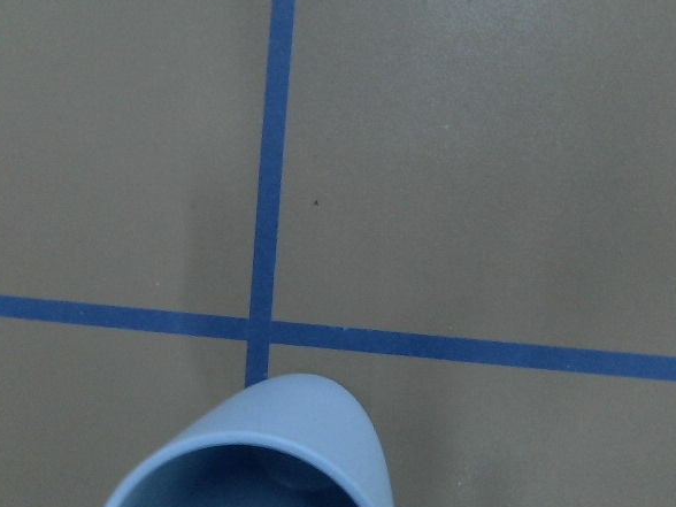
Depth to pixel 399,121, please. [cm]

22.6 cm

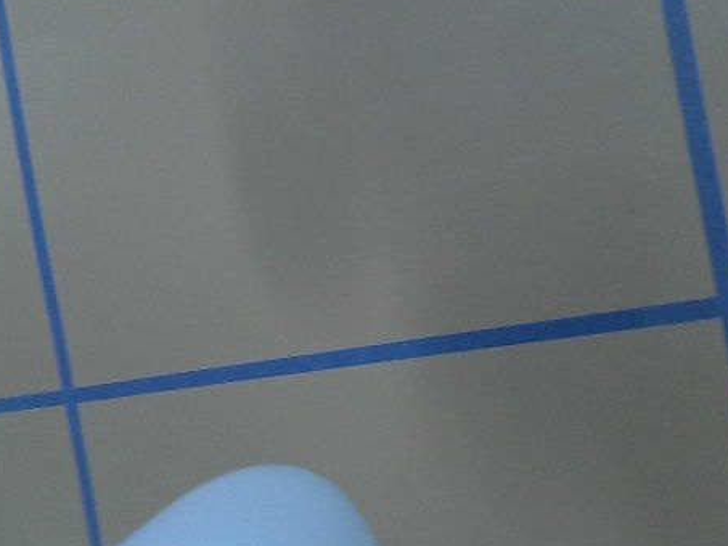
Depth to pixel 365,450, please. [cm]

41.3 cm

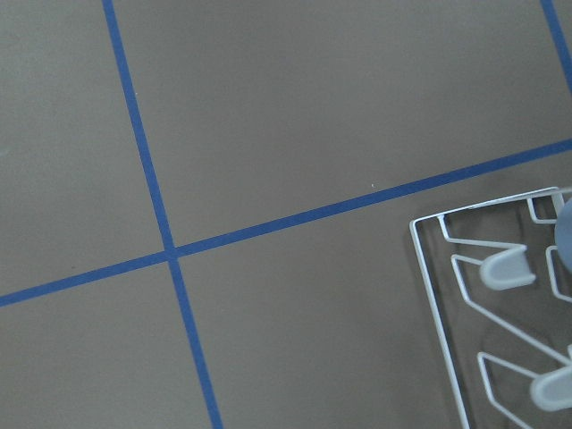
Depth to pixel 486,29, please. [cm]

36.9 cm

